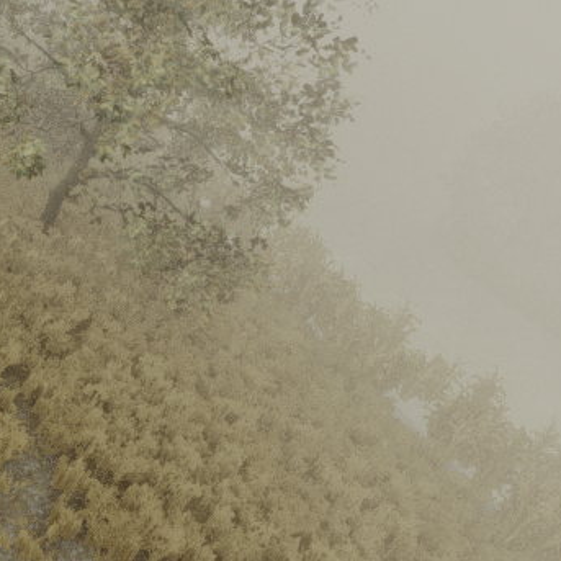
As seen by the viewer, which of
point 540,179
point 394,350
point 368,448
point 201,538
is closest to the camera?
point 201,538

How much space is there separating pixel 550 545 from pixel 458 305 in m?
18.5

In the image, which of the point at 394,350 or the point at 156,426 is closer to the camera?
the point at 156,426

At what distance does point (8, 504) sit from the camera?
7.27 m

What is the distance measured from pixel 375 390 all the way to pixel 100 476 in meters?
7.82

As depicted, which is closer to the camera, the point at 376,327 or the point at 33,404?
the point at 33,404

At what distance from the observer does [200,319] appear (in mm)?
12781

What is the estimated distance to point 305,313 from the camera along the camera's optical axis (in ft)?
53.8

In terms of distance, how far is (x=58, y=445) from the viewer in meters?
8.16

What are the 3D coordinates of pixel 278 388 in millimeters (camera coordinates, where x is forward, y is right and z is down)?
(13220, -87, 2435)

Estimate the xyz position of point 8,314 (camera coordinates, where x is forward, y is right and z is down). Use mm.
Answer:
(9512, -4968, 575)

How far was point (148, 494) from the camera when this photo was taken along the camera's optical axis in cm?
799

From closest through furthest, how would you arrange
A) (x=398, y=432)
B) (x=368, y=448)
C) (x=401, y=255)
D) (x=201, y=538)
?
(x=201, y=538) → (x=368, y=448) → (x=398, y=432) → (x=401, y=255)

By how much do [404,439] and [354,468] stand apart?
2282 mm

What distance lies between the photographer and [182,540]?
805 centimetres

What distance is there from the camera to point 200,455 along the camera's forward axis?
32.7 feet

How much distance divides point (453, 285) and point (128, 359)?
26.2 metres

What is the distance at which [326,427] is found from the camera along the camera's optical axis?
489 inches

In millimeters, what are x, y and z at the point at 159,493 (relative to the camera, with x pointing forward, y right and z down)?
(8890, -1940, 3231)
